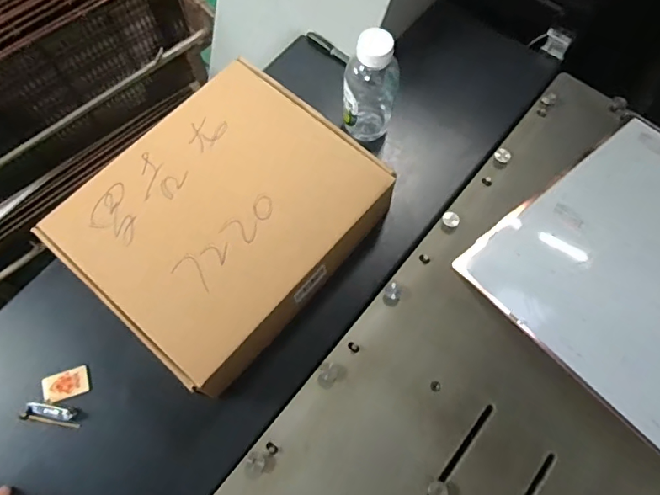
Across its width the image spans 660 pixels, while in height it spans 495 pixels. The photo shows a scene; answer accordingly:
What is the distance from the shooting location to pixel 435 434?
515mm

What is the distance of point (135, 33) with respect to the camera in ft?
2.83

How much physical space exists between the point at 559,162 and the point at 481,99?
0.476 ft

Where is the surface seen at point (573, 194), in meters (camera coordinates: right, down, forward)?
(0.313, -0.069, 0.611)

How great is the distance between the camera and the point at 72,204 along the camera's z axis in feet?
1.76

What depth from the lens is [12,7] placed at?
0.80 m

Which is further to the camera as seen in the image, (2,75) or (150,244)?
(2,75)

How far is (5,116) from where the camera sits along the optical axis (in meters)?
0.81

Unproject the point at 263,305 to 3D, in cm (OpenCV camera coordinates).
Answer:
(-7.0, 6.0, 49.8)

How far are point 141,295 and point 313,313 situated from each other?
0.634 feet

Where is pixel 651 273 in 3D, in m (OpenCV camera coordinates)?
(0.379, 0.030, 0.561)

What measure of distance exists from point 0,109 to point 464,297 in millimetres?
803

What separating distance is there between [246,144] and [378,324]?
0.27 metres

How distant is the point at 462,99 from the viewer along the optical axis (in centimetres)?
69.3

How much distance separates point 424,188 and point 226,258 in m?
0.28

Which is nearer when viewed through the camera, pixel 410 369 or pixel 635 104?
pixel 410 369

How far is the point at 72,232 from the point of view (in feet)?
1.72

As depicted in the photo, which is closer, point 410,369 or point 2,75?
point 410,369

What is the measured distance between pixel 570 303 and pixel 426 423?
217 mm

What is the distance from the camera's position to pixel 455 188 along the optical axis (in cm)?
63.9

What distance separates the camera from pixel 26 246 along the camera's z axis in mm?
982
